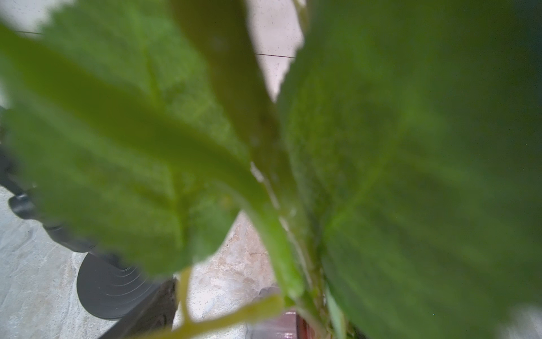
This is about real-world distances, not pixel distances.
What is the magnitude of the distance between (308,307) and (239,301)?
223mm

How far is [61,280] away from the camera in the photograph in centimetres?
24.3

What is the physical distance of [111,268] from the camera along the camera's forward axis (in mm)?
245

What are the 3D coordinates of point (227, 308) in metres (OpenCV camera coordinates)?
(-0.050, 0.169, 0.258)

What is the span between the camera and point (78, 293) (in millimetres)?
230

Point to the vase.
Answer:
(278, 325)

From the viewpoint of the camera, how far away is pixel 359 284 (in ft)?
0.216

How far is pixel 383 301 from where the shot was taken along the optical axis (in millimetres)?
61

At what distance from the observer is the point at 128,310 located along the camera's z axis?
0.755ft

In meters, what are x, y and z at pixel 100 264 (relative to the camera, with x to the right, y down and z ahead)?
(-0.213, 0.107, 0.247)

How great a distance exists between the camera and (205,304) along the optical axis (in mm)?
256

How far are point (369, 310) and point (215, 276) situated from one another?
25.7 centimetres

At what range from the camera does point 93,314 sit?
0.223 meters
